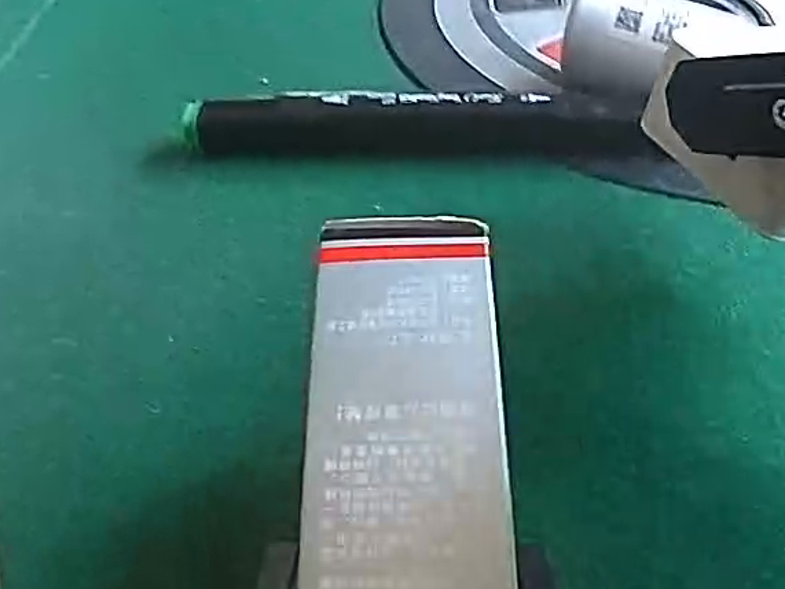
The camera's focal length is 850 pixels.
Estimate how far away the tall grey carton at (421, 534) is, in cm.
10.7
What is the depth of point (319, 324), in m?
0.125
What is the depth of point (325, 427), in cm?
11.4
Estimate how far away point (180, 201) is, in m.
0.224
